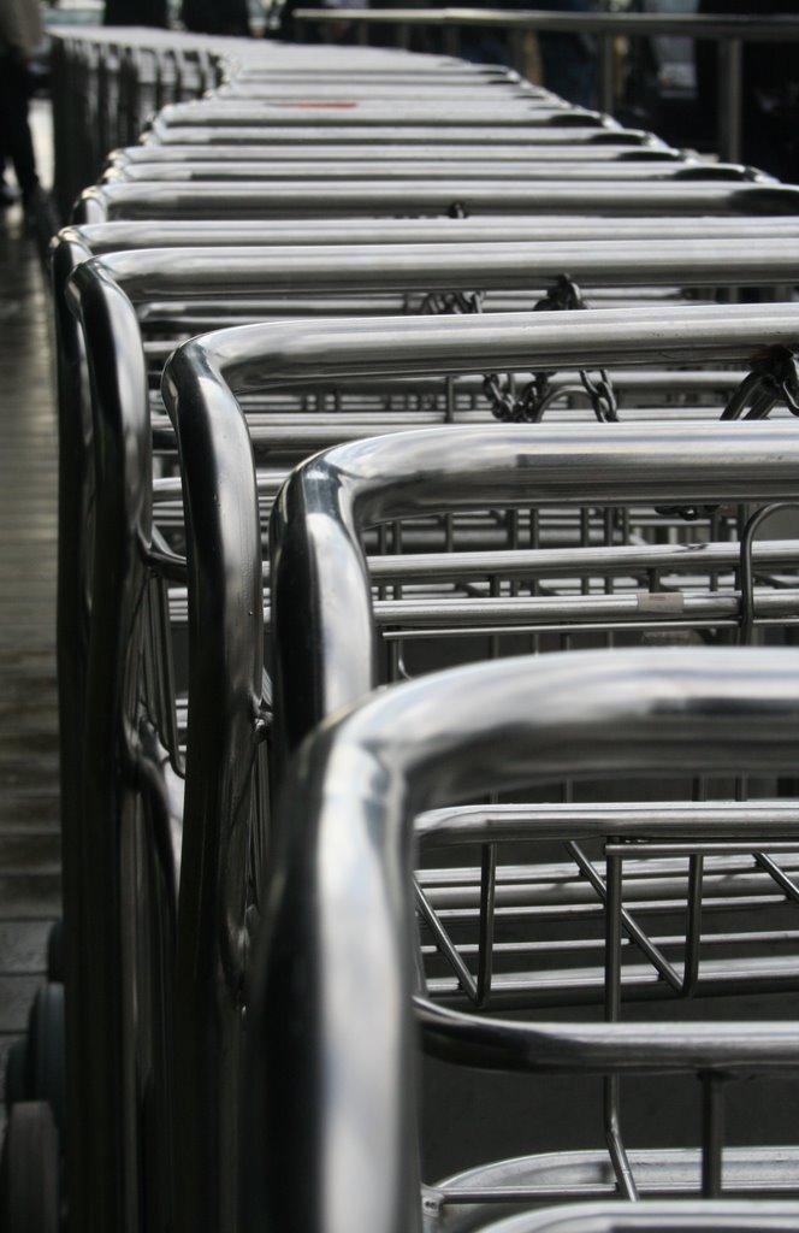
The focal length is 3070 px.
width of the cart wheel at 48,1050: 0.04 m
the cart wheel at 48,1050 overall length: 0.17 m
the cart wheel at 48,1050 observed depth: 3.48 m
